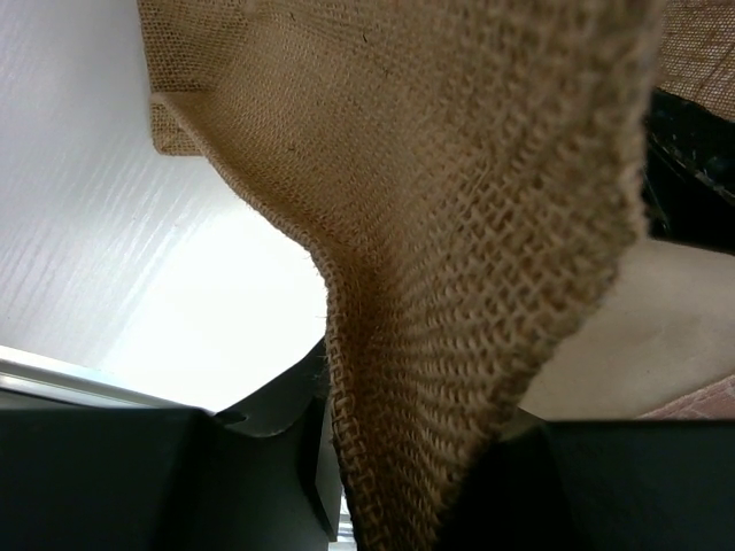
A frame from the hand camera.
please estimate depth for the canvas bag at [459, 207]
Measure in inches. roughly 3.0 inches
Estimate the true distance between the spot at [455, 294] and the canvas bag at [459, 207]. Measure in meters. roughly 0.015 meters
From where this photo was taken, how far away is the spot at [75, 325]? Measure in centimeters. roughly 24.8 centimeters
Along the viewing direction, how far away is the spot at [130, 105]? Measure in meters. roughly 0.218 meters
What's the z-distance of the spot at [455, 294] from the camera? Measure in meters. roughly 0.074 meters
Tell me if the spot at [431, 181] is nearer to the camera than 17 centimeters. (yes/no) yes
